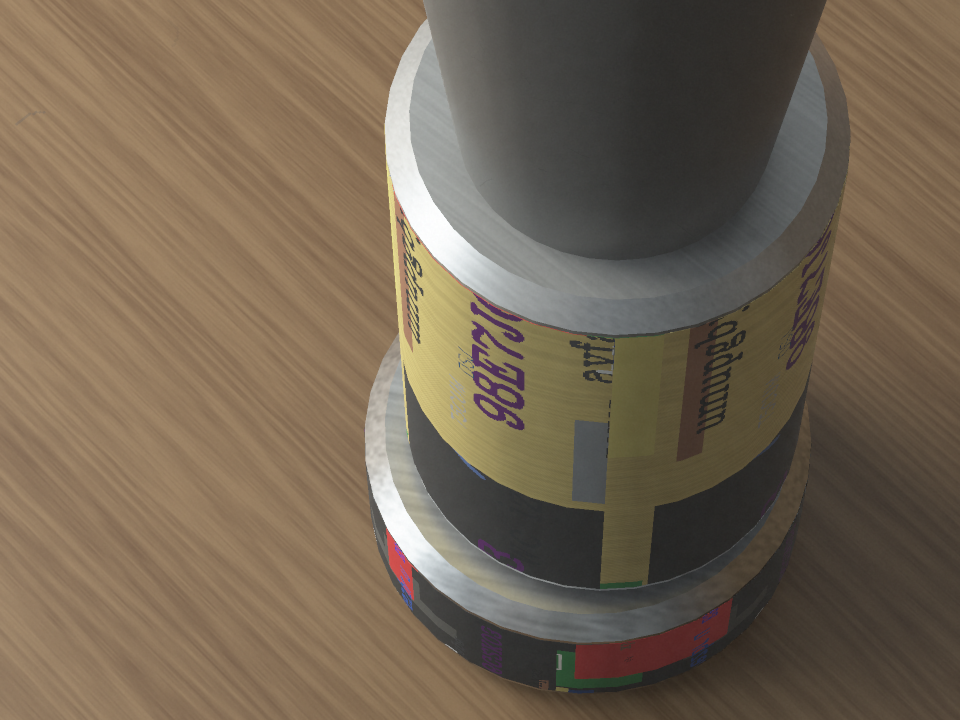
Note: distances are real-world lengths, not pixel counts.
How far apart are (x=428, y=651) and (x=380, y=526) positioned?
30mm

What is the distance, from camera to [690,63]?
0.41 meters

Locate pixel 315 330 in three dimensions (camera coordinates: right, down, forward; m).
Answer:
(-0.034, -0.006, 0.636)

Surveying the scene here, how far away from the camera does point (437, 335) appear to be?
506 mm

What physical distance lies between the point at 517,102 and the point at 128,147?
0.773 feet

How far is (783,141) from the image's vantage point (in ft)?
1.59

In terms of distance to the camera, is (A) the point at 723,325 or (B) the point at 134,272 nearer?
(A) the point at 723,325

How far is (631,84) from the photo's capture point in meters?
0.42

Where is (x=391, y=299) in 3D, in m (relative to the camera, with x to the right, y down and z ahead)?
(-0.018, -0.012, 0.639)

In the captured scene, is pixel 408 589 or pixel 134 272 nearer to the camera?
pixel 408 589

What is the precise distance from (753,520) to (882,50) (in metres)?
0.14

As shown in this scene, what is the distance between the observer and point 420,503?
57.9 cm

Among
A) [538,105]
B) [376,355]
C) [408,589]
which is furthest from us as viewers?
[376,355]

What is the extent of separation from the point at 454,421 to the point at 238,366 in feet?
0.37

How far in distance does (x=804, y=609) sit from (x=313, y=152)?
0.14m

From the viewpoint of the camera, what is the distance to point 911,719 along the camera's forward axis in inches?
23.47

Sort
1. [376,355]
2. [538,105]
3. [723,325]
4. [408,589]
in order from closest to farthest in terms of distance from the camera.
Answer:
1. [538,105]
2. [723,325]
3. [408,589]
4. [376,355]

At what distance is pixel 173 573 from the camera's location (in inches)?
24.08

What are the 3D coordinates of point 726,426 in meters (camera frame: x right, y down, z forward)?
(0.041, 0.011, 0.516)

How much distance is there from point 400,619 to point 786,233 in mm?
159

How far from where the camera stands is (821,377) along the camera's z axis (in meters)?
0.63

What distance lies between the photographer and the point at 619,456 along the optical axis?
0.52m
